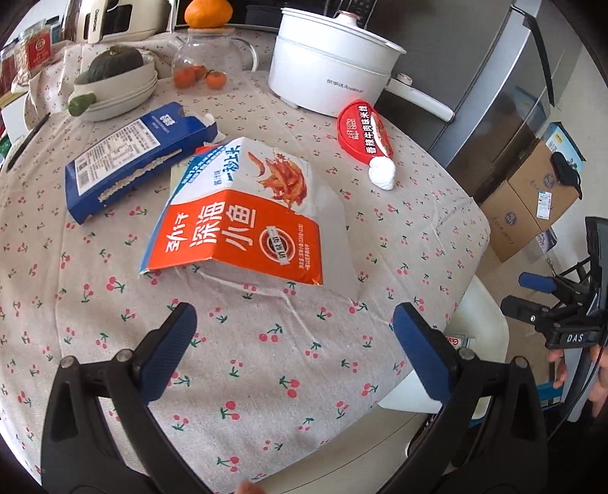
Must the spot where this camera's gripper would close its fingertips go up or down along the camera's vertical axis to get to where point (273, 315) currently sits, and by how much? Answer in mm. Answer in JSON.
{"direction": "down", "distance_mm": 22}

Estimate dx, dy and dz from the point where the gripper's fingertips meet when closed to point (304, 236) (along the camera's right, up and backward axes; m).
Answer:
(0.007, 0.037, -0.028)

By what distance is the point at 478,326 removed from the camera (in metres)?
0.34

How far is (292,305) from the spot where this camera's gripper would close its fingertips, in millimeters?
48

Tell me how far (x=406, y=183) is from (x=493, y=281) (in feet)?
2.92

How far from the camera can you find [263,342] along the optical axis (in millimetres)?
153

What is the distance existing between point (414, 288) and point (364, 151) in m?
0.20

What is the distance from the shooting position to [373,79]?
30.0cm

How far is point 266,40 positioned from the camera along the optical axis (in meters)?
0.40

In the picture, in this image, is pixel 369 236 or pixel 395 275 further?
pixel 369 236

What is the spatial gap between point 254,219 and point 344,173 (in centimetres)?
18.8

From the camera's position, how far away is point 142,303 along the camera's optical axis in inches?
5.57

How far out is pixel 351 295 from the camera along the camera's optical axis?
192 millimetres

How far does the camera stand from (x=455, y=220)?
308 millimetres

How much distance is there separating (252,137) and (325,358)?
0.27 m

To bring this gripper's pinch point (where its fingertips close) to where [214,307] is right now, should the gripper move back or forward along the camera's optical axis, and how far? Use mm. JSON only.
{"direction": "forward", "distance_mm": 28}

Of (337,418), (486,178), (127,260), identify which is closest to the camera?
(337,418)

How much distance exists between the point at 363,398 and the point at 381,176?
254mm

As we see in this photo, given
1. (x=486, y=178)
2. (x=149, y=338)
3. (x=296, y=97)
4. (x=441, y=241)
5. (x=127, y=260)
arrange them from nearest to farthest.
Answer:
(x=149, y=338), (x=127, y=260), (x=441, y=241), (x=296, y=97), (x=486, y=178)

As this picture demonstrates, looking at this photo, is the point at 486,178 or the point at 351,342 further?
the point at 486,178

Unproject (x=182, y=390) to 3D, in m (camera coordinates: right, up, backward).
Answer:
(-0.072, -0.098, -0.115)

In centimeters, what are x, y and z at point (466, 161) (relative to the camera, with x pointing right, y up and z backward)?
(49.7, 22.3, -51.4)

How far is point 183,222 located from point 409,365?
21.9 centimetres

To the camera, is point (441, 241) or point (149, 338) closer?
point (149, 338)

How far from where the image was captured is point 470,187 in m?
0.74

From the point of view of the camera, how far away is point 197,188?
0.16 m

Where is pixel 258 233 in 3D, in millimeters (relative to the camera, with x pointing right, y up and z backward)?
(-22, 4, -141)
